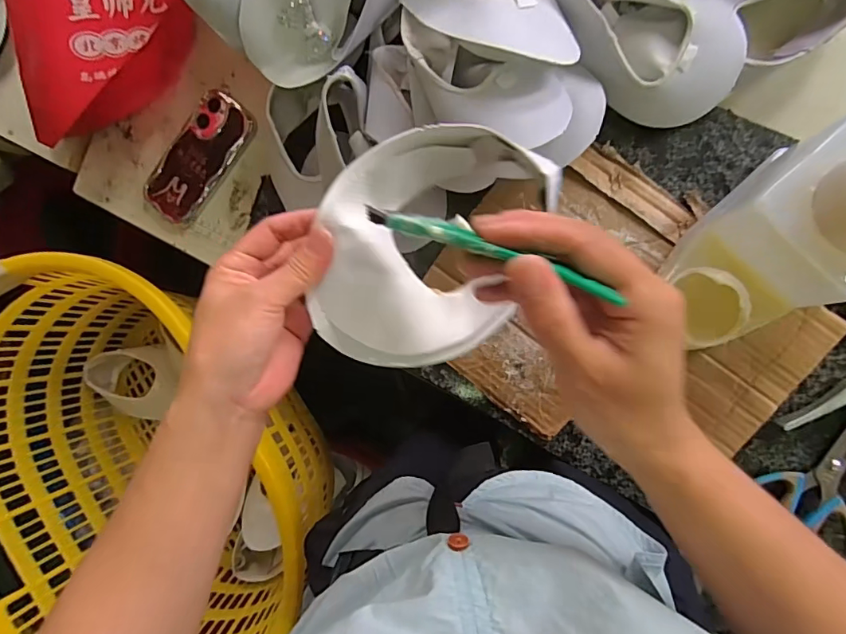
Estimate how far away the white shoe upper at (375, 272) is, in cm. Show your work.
Opposite edges: (317, 210), (555, 210)
Real span across the view ~ 15.3 cm
Span in pixels = 555 - 317 = 238 px
Focal length ~ 480 px
Depth = focal length * real span / span in pixels = 480 * 15.3 / 238 = 30.9 cm
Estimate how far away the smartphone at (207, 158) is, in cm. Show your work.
Opposite edges: (239, 102), (161, 216)
Real span across the view ~ 17.3 cm
Span in pixels = sqrt((239 - 161)**2 + (216 - 102)**2) = 138 px
Depth = focal length * real span / span in pixels = 480 * 17.3 / 138 = 60.2 cm
